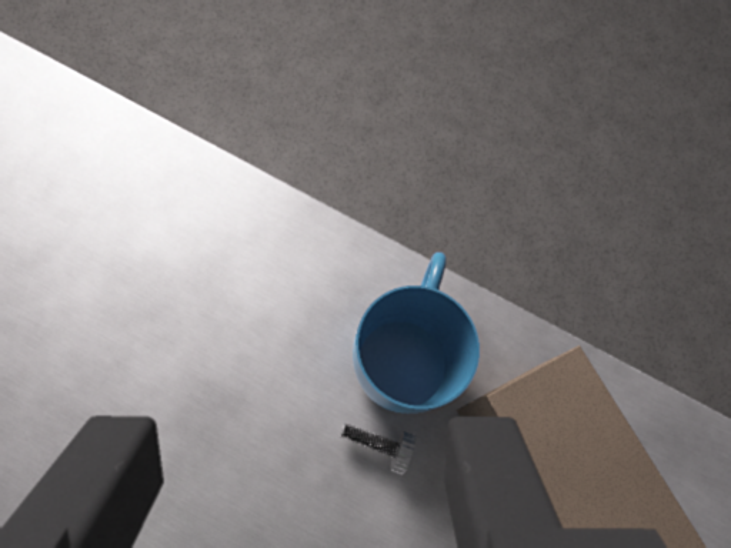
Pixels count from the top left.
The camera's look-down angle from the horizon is 69°.
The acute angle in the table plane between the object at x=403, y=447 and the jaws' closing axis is 19°.
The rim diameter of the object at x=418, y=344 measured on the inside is 0.080 m.
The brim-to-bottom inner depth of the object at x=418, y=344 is 0.067 m.
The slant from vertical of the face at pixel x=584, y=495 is 90°.
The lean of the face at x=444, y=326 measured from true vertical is 7°.
